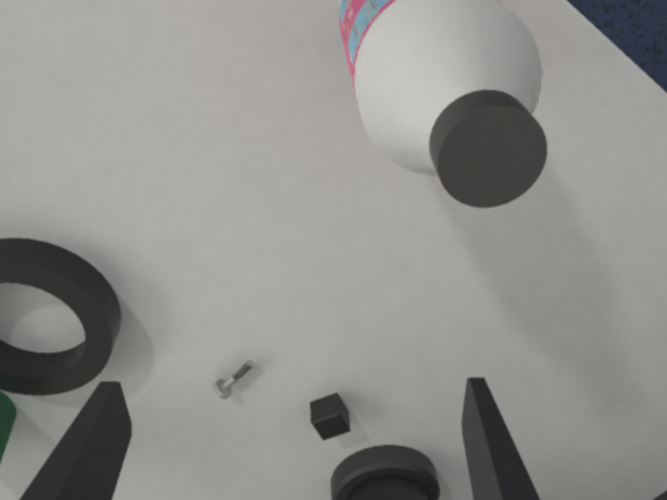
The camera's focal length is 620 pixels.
Determine whether the bottle at pixel (446, 83) is positioned at a distance of less than 0.092 m from the camera. Reply YES or NO. NO
Determine whether the spot at (384, 213) is positioned at a distance of less than 0.2 m from the camera. Reply YES or NO. NO
Determine whether the spot at (434, 455) is positioned at a distance of less than 0.4 m from the camera. Reply YES or NO. NO
Determine whether the bolt at pixel (226, 385) is positioned at a distance of less than 0.35 m from the camera. Reply YES or NO. NO
Determine whether the spot at (217, 281) is positioned at a distance of less than 0.17 m from the camera. Reply YES or NO. NO
Determine whether the cube at pixel (330, 416) is positioned at a distance of less than 0.2 m from the camera. Reply YES or NO. NO
